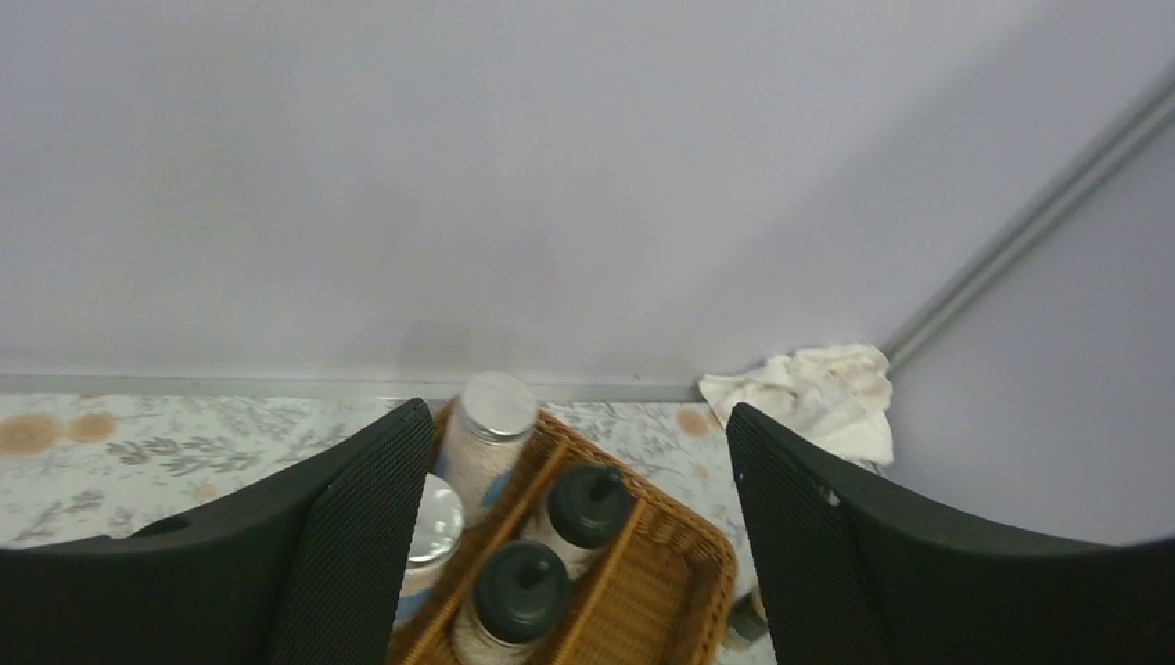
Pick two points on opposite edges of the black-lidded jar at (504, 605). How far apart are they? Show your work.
Real size ≈ 5.7 cm
Endpoints: (474, 585), (548, 634)
Apparent size = sqrt((548 - 474)^2 + (634 - 585)^2) = 89 px
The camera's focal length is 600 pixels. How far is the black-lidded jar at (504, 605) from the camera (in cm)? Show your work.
Depth = focal length * real size / apparent size = 600 * 5.7 / 89 = 38.4 cm
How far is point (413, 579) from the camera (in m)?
0.353
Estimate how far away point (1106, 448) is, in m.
0.608
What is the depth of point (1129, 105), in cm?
57.8
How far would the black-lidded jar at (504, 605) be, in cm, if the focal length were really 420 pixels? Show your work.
Depth = focal length * real size / apparent size = 420 * 5.7 / 89 = 26.9 cm
